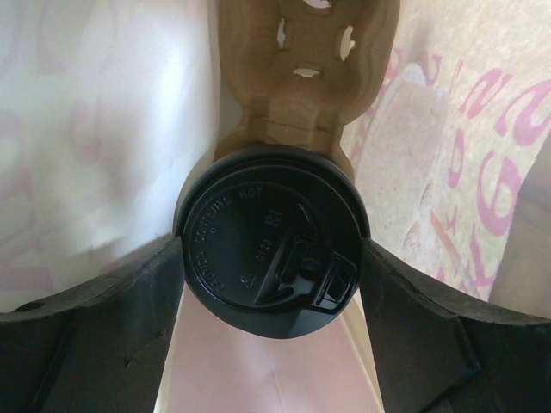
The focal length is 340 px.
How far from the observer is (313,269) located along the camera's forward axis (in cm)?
14.3

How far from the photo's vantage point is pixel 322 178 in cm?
13.1

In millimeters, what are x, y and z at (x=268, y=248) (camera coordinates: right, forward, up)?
(-6, 141, -18)

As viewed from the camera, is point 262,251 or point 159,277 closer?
point 159,277

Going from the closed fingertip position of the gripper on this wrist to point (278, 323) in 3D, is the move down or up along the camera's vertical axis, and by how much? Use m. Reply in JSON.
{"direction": "down", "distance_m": 0.032}

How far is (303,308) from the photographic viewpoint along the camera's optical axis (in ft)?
0.467

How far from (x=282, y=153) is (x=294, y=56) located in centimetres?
4.7

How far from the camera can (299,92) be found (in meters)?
0.147

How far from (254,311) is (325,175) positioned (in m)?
0.064

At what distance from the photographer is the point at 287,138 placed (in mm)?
154

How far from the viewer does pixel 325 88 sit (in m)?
0.150

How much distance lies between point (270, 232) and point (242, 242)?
13mm

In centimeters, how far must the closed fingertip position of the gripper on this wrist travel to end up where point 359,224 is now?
4.0

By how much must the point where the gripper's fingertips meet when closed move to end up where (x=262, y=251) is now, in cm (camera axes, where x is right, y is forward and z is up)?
(-0.3, -0.8, -0.1)

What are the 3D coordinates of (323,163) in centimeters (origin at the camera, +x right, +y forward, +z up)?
(1.6, 13.1, 1.6)

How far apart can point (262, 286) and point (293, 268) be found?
0.015 meters

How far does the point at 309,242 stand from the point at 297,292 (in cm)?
2.3

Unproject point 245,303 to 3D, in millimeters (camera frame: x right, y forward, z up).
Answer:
(-15, 143, -42)

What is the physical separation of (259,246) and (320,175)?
0.039m

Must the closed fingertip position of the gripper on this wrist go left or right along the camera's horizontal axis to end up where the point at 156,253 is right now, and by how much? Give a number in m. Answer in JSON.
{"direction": "left", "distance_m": 0.040}

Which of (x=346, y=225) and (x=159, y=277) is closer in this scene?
(x=159, y=277)

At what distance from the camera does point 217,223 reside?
0.453 ft

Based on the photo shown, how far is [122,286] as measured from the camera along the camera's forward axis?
3.39 inches

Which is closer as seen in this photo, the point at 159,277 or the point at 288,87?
the point at 159,277

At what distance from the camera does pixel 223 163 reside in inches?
5.21
